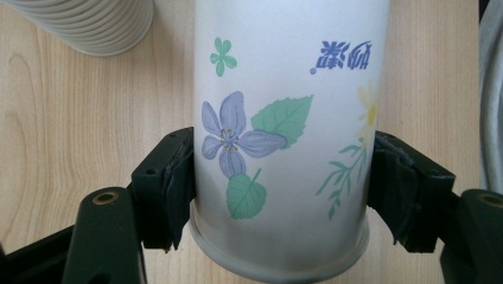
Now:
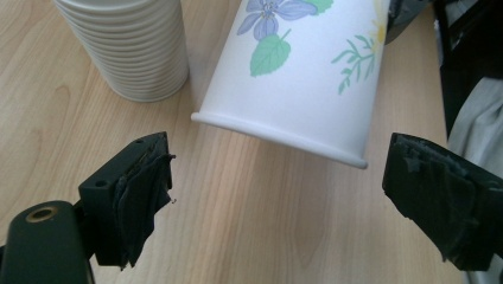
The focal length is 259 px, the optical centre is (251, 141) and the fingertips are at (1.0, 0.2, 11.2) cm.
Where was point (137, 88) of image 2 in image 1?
[101, 43]
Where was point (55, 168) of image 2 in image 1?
[47, 150]
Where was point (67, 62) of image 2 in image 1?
[5, 22]
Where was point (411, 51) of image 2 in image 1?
out of view
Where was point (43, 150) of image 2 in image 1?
[26, 134]
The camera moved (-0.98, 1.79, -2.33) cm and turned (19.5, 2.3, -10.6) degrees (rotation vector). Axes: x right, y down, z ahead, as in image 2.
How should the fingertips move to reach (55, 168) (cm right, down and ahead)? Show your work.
In image 1: (47, 150)
Lens distortion: small
Corrected for the turn = (47, 150) rotated by (-19.5, -2.3, 10.6) degrees = (13, 201)
Parallax in x = 13 − 55 = -42 px
Pixels from centre = 13 − 251 = -238 px
Depth = (focal length × move right − pixels from centre × move ahead) ÷ parallax = (259 × (-0.98) − (-238) × (-2.33)) ÷ (-42) = (-253.82 − 554.54) ÷ (-42) = -808.36 ÷ (-42) = 19.2 cm
Right of the camera ≈ -14.7 cm
Down from the camera ≈ 2.0 cm
From the fingertips = (right, down, depth) − fingertips = (-14.7, 2.0, 19.2) − (1.0, 0.2, 11.2) = (-15.7, 1.8, 8.0) cm
Between the fingers? no
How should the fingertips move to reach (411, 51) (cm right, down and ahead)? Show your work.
In image 1: out of view, so can't triangulate
Depth by eye ≈ 28.3 cm
Right of the camera ≈ 17.7 cm
Down from the camera ≈ -10.0 cm
From the fingertips = (right, down, depth) − fingertips = (17.7, -10.0, 28.3) − (1.0, 0.2, 11.2) = (16.7, -10.2, 17.1) cm
Between the fingers? no
